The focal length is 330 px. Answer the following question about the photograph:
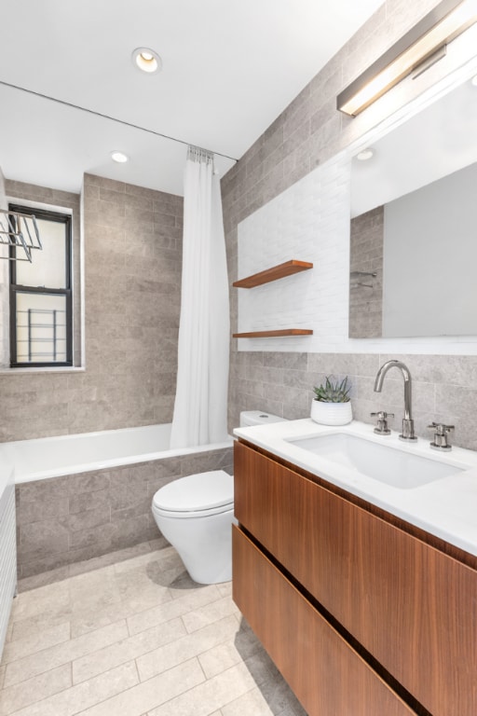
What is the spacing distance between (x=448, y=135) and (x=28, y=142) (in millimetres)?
2547

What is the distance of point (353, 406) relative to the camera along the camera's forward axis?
1.52 metres

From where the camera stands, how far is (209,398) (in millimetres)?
2307

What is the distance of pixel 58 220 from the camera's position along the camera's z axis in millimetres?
3059

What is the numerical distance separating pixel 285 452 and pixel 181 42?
191 centimetres

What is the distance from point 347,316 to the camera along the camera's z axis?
1576mm

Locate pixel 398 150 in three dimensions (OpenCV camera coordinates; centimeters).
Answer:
(63, -82, 132)

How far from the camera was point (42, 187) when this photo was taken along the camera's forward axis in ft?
9.37

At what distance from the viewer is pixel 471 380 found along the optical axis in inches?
42.8

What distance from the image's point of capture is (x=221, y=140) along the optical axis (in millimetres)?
2270

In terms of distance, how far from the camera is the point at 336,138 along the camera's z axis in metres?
1.62

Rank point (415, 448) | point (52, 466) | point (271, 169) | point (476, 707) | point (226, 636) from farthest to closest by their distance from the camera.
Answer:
point (52, 466)
point (271, 169)
point (226, 636)
point (415, 448)
point (476, 707)

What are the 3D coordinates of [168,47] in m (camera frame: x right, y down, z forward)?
(-0.34, -1.49, 1.60)

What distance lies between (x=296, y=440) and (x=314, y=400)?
31 centimetres

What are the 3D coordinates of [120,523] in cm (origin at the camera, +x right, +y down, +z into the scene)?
(-68, 96, 193)

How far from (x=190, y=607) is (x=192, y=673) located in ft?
1.05

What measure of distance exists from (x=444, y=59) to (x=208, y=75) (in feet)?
3.79

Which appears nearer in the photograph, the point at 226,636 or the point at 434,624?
the point at 434,624

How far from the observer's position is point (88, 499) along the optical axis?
1.84m

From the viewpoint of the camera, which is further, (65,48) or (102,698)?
(65,48)

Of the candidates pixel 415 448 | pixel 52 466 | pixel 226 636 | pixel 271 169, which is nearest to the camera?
pixel 415 448

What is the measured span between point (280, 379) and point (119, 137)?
1953mm

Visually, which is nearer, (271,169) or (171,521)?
(171,521)
